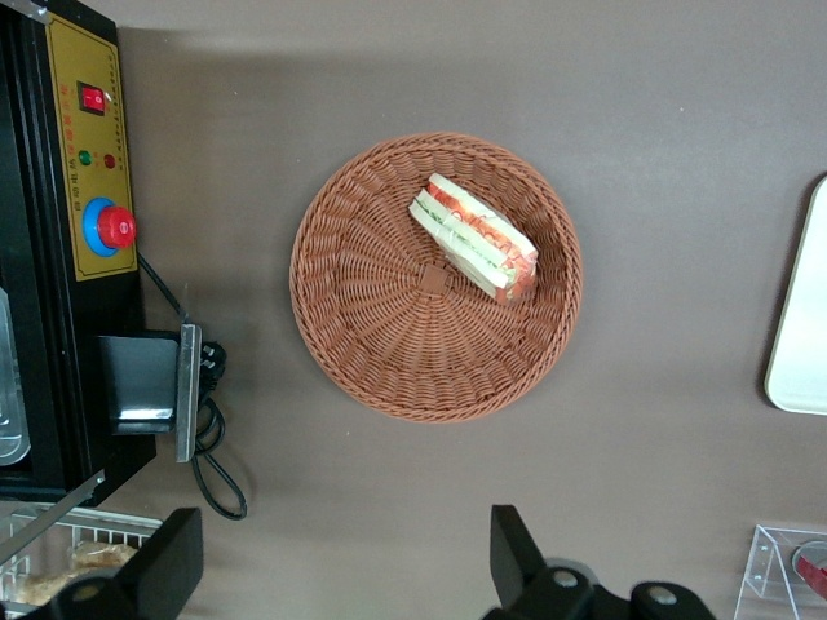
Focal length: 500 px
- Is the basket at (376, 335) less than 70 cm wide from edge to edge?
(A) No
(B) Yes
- (B)
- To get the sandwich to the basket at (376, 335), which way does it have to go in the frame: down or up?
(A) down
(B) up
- (A)
